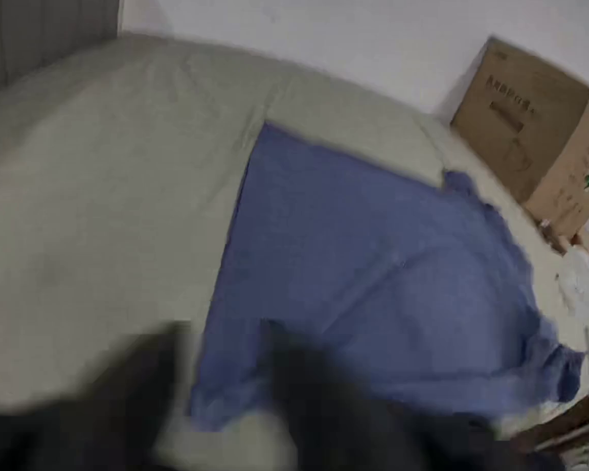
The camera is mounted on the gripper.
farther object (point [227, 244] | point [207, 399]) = point [227, 244]
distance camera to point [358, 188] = 0.454 metres
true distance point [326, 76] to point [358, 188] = 0.685 metres
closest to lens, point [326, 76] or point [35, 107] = point [35, 107]
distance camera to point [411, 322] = 0.301 metres
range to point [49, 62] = 0.436 metres
